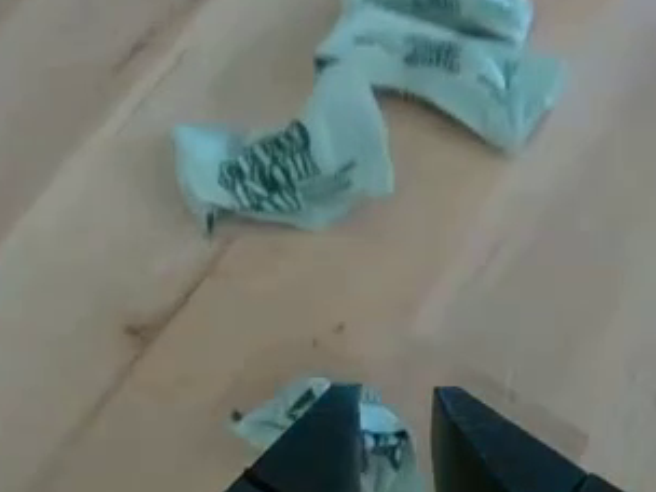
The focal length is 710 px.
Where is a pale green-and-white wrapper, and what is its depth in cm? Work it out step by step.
Pixel: (292, 175)
Edges: (185, 201), (383, 127)
Size in the image = √((383 − 185)² + (201 − 127)²) = 211 px
Actual size ≈ 4.7 cm
Distance from the camera = focal length × actual size / size in the image = 710 × 4.7 / 211 = 15.8 cm
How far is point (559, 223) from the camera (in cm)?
15.8
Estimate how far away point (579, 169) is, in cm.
16.3
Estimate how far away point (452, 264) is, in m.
0.15
